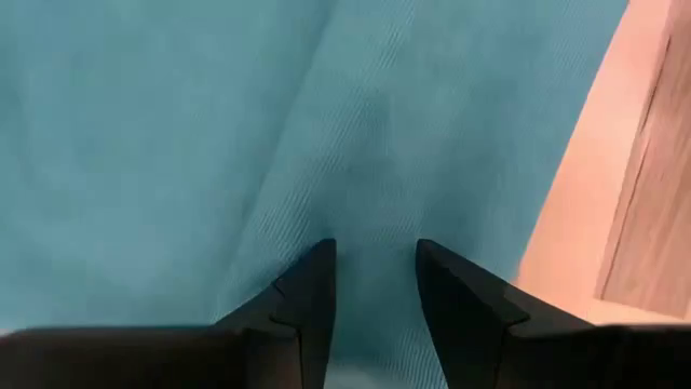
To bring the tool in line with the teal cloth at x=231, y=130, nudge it left.
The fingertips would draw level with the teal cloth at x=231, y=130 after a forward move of 15 millimeters.
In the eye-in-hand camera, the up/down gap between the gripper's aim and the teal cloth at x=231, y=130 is 38 millimeters up.
